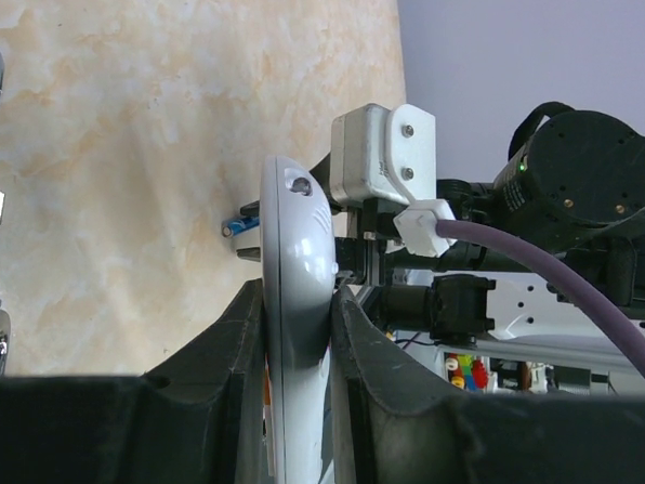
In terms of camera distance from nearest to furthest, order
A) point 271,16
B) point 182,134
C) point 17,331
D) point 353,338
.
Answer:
point 353,338, point 17,331, point 182,134, point 271,16

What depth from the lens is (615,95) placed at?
715 millimetres

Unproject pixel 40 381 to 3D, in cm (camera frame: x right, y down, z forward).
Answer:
(-2.1, 1.0, 3.4)

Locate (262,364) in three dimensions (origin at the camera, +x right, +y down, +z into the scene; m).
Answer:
(-0.016, 0.032, 0.122)

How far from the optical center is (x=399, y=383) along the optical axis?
0.254 ft

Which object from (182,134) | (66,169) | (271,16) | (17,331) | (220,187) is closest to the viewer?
(17,331)

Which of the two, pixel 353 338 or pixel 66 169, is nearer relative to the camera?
pixel 353 338

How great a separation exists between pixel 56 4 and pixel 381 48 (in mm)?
509

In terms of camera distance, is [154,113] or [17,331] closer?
[17,331]

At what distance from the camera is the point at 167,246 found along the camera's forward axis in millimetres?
287

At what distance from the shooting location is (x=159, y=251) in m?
0.281

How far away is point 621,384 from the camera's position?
0.935 metres

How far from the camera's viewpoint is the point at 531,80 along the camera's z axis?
0.753m

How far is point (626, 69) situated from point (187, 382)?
0.825 meters

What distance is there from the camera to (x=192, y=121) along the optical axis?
0.998 feet

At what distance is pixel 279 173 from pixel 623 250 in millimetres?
236

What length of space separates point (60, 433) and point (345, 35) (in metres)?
0.568

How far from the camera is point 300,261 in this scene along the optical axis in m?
0.113

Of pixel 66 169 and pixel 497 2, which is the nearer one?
pixel 66 169

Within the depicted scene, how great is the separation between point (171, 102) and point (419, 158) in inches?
6.50

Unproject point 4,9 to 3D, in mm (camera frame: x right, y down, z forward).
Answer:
(-139, -102, 193)

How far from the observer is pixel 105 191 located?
0.244 meters
